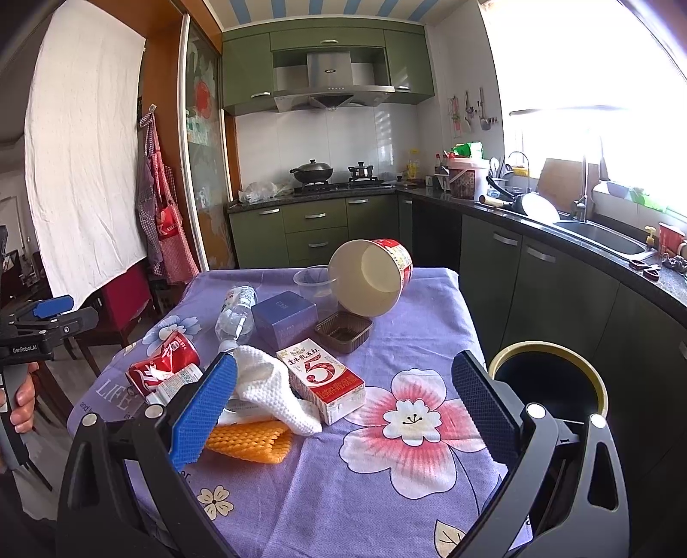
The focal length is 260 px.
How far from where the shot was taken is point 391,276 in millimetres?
396

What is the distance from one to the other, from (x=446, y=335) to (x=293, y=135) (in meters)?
2.27

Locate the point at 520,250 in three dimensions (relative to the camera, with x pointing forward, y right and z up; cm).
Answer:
(75.6, 61.9, 11.5)

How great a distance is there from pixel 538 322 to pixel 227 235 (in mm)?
1915

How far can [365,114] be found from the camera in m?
2.07

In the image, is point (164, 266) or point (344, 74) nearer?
point (164, 266)

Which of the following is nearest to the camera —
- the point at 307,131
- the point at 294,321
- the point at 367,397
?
the point at 367,397

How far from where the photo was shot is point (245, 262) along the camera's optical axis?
192.5cm

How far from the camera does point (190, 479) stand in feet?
0.56

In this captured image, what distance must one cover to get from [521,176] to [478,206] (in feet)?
1.84

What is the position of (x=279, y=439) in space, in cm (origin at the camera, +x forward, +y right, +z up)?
(22.0, -5.9, -15.1)

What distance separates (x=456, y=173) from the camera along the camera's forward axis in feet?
3.73

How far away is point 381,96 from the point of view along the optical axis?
1754 mm

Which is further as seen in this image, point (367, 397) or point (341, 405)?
point (367, 397)

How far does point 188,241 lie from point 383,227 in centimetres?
136.2

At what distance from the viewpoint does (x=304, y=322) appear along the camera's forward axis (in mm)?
362

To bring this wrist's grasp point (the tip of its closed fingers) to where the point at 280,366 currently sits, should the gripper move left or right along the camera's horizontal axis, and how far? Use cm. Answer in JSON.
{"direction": "left", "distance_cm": 5.1}

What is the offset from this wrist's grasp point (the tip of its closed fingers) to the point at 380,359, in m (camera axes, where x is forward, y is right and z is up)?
(0.199, 0.049, -0.060)

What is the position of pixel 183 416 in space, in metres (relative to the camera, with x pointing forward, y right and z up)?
(0.065, -0.050, -0.042)

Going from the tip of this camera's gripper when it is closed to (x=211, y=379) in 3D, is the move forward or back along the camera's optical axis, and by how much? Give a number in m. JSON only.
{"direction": "back", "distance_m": 0.042}

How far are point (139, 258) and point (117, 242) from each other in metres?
0.20

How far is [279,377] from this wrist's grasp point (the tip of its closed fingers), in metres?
0.10

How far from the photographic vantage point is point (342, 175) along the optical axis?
2.24 meters

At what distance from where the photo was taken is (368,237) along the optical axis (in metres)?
1.97

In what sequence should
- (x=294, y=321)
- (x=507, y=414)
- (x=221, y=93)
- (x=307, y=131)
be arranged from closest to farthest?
(x=507, y=414)
(x=294, y=321)
(x=221, y=93)
(x=307, y=131)

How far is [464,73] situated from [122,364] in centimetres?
239.1
